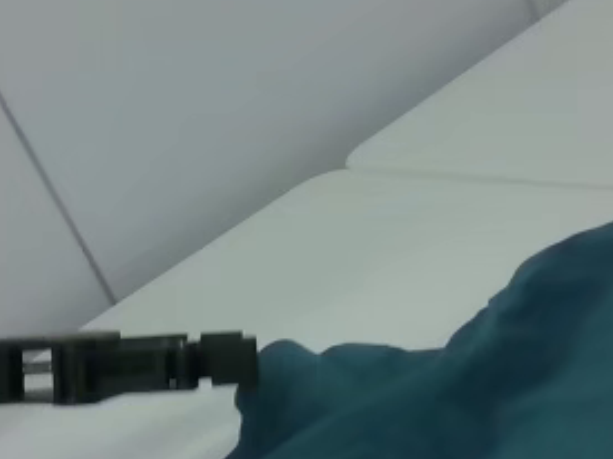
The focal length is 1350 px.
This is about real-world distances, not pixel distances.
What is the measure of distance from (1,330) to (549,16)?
0.450m

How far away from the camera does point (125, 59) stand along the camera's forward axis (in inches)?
35.40

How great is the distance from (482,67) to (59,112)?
29.8 cm

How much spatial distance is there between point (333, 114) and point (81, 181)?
7.54 inches

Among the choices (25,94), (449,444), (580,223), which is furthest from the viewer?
(25,94)

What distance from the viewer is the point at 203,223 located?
37.05 inches

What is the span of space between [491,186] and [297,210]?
6.42 inches

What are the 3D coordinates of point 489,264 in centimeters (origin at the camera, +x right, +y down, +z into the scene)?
(8.9, 1.7, 66.5)

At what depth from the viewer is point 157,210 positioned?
0.925 meters

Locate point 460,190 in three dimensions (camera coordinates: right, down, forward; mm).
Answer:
(87, -22, 772)

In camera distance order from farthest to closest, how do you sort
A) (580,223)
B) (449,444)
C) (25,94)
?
1. (25,94)
2. (580,223)
3. (449,444)

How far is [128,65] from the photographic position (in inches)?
35.46

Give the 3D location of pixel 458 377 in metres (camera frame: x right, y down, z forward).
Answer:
(0.060, 0.058, 0.535)

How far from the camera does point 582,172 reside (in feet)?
2.333

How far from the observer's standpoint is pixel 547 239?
25.92 inches

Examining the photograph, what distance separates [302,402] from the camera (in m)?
0.576

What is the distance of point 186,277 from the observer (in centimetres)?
85.9

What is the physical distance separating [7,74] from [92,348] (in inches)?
15.52

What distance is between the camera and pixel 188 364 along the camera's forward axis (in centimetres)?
53.3

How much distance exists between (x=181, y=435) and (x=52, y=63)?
1.070 ft

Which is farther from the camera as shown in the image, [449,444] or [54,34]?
[54,34]

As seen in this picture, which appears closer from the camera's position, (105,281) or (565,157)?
(565,157)
